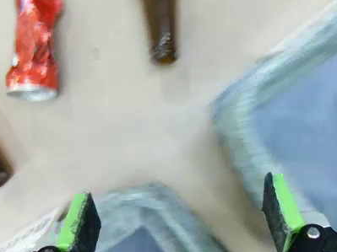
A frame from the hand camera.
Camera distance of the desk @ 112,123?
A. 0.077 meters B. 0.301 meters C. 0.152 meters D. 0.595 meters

B

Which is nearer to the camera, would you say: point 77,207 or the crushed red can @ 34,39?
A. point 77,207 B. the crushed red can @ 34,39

A

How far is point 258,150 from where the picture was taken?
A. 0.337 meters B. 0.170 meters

B

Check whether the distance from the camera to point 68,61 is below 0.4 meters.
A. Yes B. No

A

